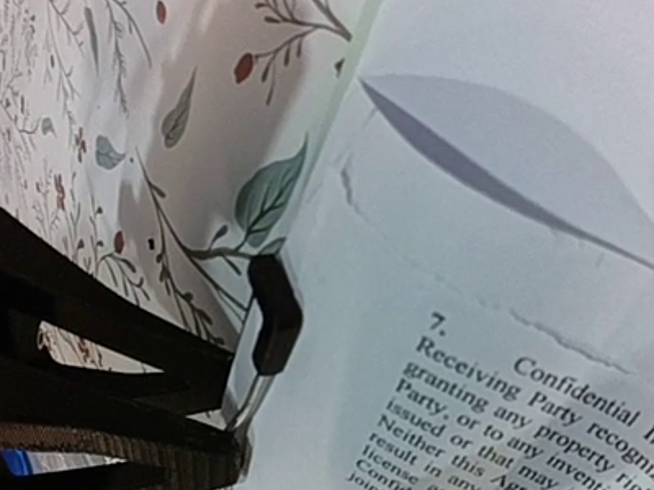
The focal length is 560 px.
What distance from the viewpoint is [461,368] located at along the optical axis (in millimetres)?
82

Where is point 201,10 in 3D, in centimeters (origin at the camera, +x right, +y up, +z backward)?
(-3.2, 6.0, -13.2)

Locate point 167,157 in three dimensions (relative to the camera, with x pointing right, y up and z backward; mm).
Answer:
(-46, 25, -155)

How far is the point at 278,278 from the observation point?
0.105 m

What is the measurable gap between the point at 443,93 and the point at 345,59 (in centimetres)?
2.5

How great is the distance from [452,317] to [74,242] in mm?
209

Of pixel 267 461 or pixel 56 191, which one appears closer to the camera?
pixel 267 461

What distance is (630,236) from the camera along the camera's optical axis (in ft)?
0.202

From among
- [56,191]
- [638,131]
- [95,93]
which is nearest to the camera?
[638,131]

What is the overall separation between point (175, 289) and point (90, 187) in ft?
0.261

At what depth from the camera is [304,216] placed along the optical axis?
0.338ft

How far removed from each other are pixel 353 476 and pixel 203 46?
10.7 centimetres

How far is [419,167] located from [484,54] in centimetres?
2.0

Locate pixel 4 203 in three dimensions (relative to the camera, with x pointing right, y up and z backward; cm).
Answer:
(-25.7, 3.6, -39.4)

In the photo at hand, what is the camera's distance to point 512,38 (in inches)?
2.79

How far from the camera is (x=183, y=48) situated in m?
0.140

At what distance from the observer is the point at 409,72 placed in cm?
8.4

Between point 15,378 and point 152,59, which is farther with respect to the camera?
point 152,59

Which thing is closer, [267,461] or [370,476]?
[370,476]

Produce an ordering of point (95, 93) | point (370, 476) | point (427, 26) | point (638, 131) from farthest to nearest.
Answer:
point (95, 93)
point (370, 476)
point (427, 26)
point (638, 131)

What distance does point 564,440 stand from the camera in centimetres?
7.1

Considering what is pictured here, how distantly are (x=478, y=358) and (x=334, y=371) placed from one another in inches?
1.28

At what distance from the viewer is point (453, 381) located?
84 millimetres
